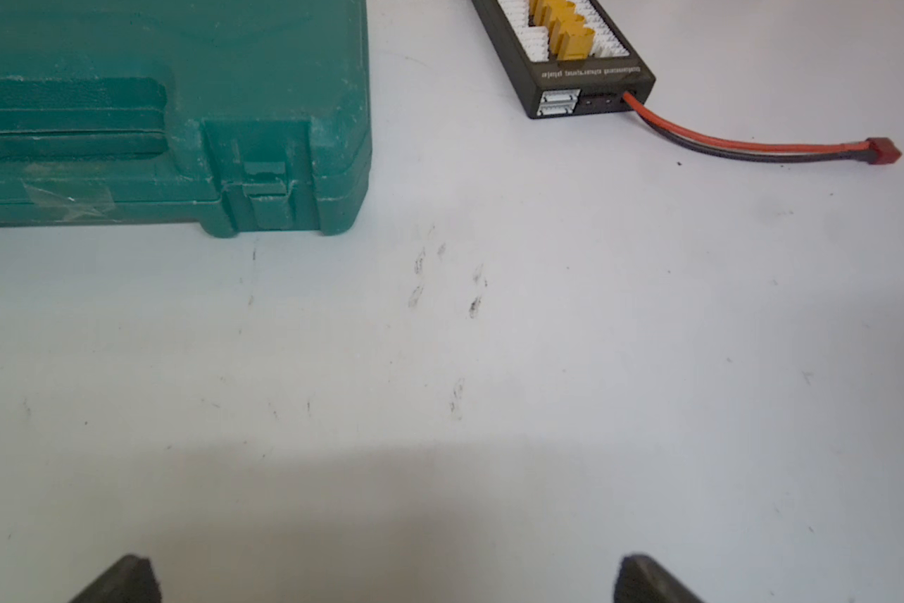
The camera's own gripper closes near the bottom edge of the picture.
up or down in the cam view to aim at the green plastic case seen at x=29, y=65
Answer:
up
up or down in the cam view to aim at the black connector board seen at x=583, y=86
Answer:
up
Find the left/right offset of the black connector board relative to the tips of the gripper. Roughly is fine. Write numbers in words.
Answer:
ten centimetres right
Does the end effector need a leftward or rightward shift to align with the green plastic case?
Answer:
left
